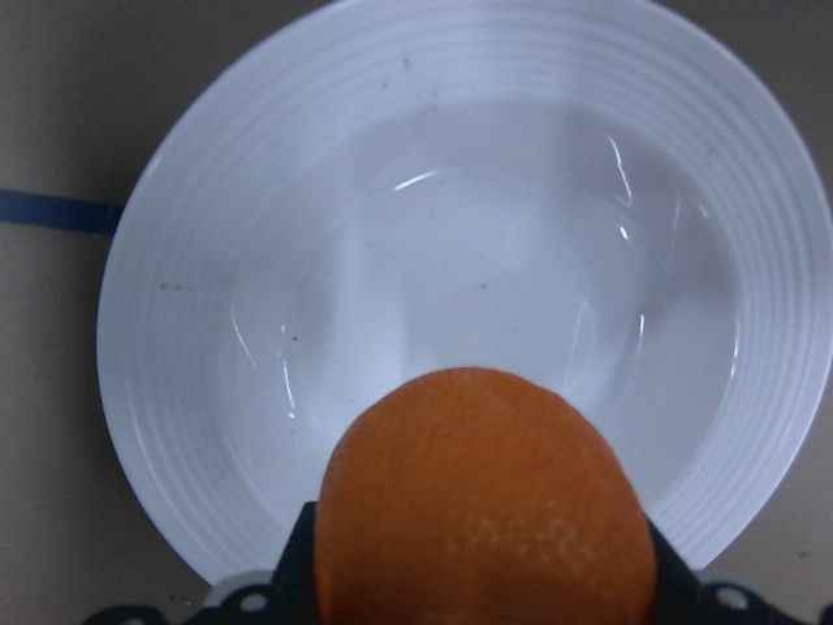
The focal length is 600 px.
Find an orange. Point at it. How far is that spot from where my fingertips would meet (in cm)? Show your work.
Where the fingertips would meet: pixel (466, 530), depth ≈ 16.0 cm
Orange: pixel (478, 507), depth ≈ 10.4 cm
Ahead = object depth - fingertip depth = 10.4 - 16.0 = -5.6 cm
Right of the fingertips ≈ -0.2 cm
Down from the fingertips ≈ -2.5 cm
Straight-line distance = √(ahead² + right² + down²) = √((-5.6)² + (-0.2)² + (-2.5)²) = 6.1 cm
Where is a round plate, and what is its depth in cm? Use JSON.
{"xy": [553, 192], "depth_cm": 18.3}
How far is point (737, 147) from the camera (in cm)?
16.6
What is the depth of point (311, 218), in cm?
17.1
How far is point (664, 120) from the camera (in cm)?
16.4
